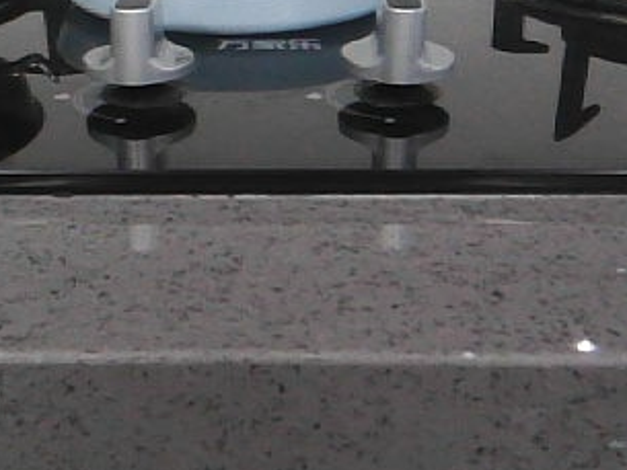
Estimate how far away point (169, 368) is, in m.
0.24
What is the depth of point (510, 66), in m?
0.82
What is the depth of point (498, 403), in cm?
23.8
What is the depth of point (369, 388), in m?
0.24
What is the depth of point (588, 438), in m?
0.24
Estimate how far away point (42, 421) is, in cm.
24.2
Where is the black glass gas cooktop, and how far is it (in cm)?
(410, 97), 36.2 cm
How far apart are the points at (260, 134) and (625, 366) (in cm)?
63.6
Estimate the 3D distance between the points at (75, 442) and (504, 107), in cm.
65.9
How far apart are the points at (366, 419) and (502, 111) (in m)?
0.64
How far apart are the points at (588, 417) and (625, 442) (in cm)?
1.2
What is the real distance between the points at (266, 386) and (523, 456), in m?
0.07
